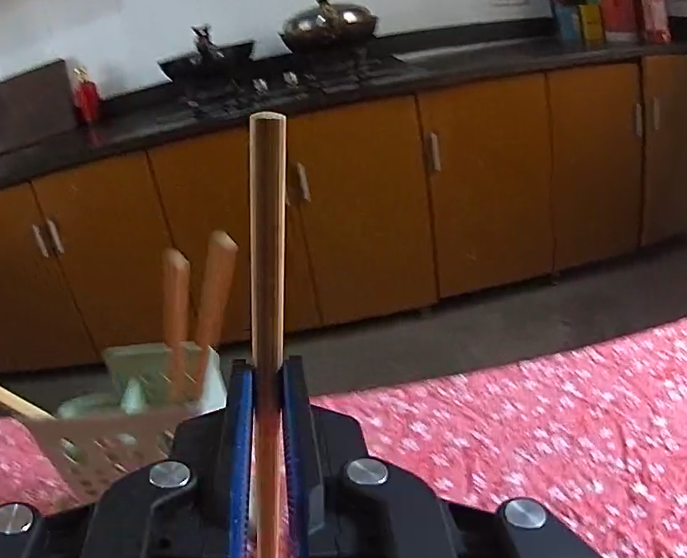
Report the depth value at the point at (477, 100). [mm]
About 1361mm
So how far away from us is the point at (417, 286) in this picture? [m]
About 1.625m
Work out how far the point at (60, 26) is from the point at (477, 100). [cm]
About 155.6cm
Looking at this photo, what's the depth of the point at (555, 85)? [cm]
About 136.3cm
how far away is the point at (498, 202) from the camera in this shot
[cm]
About 151.4cm
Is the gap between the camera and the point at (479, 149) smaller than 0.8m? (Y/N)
N
